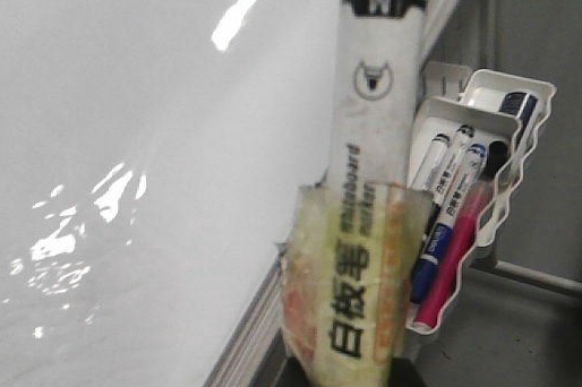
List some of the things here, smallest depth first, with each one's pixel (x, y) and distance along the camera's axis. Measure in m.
blue whiteboard marker: [425, 271], 0.414 m
pink marker: [478, 196], 0.442 m
white plastic tray: [477, 108], 0.465 m

